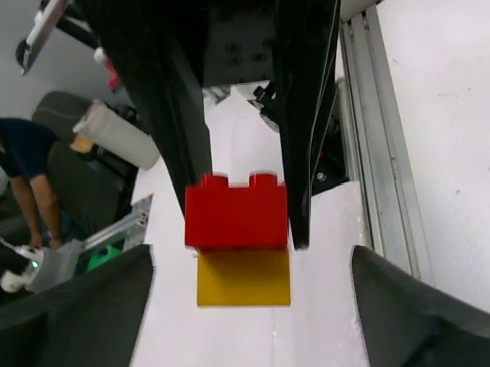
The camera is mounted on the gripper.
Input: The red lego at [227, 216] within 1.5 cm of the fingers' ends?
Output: no
